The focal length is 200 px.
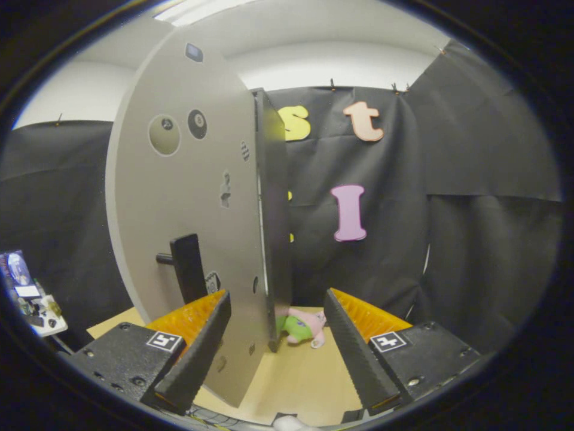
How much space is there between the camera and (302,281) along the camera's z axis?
1.10 meters

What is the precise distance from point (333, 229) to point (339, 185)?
0.899 feet

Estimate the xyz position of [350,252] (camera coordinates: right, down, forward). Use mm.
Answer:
(360, 233, 1045)

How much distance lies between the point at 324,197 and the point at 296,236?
0.29 metres

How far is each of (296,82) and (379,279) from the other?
1538 mm

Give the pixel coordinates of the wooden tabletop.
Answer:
[299, 377]

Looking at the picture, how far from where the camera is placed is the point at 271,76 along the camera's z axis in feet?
3.46

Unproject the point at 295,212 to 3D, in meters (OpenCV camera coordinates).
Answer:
(0.048, -0.021, 1.079)

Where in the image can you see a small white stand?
[51, 325]

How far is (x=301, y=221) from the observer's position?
107.7cm

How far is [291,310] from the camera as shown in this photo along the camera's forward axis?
73.8 centimetres

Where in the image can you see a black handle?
(187, 267)

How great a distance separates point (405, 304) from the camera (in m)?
0.99

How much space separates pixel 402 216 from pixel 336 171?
1.546 feet

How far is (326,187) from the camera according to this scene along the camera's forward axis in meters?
1.04

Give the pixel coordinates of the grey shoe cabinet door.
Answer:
(185,198)

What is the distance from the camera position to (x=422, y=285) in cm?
93.1

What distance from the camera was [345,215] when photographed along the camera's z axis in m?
1.03
